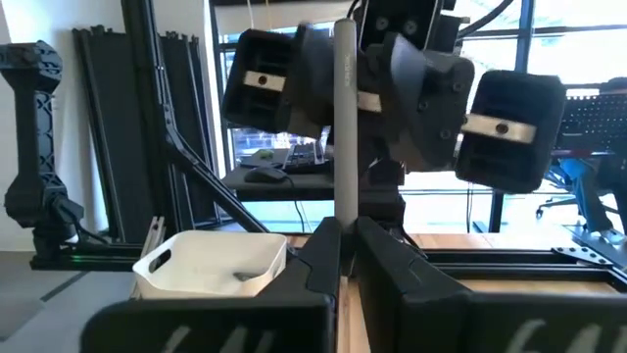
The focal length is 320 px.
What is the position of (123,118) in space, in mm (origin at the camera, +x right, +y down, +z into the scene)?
(-1542, -465, 2491)

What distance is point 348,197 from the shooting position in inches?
4.18

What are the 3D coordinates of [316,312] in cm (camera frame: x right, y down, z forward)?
(0.0, 1.5, 3.5)

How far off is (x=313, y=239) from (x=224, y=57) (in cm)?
356.4

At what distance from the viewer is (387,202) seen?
52.2 cm

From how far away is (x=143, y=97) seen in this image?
19.52 inches

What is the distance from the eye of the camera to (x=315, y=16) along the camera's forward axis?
3024mm

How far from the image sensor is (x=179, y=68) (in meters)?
2.873

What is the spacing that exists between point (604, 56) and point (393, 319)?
4135mm

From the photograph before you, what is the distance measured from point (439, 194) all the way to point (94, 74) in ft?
10.462

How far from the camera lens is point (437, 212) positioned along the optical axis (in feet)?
10.229

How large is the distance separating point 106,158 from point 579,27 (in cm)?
437.1

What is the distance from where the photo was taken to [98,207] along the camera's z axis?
262.7 cm

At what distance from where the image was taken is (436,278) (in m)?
0.065

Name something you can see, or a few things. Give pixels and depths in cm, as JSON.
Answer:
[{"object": "grey pencil-like stick", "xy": [345, 117], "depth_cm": 10.9}]

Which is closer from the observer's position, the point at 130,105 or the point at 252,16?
the point at 130,105

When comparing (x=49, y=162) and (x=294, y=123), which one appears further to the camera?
(x=49, y=162)

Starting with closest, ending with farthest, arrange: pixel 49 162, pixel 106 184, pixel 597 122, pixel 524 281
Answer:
pixel 524 281 < pixel 49 162 < pixel 597 122 < pixel 106 184
